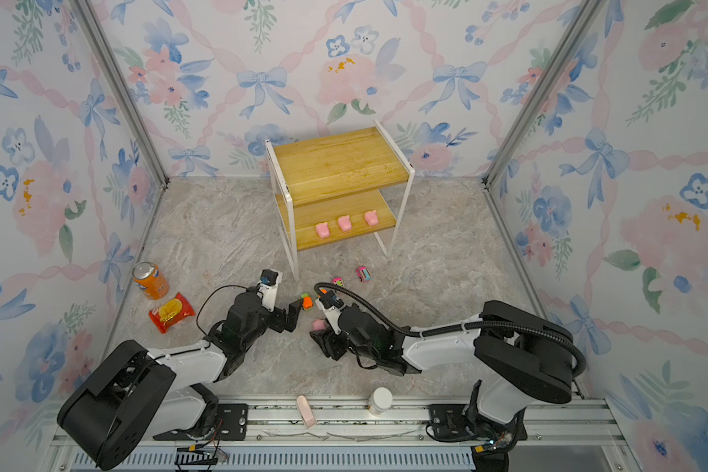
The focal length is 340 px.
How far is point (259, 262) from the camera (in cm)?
101.6
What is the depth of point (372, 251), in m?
1.04
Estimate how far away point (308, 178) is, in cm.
77.0
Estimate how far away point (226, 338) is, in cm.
69.8
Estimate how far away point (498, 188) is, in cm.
121.8
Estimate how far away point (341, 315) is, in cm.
71.2
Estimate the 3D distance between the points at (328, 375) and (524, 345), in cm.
46.7
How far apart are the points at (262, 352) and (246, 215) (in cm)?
44.5
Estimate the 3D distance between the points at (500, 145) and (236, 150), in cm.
88.7
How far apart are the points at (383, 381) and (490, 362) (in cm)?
40.2
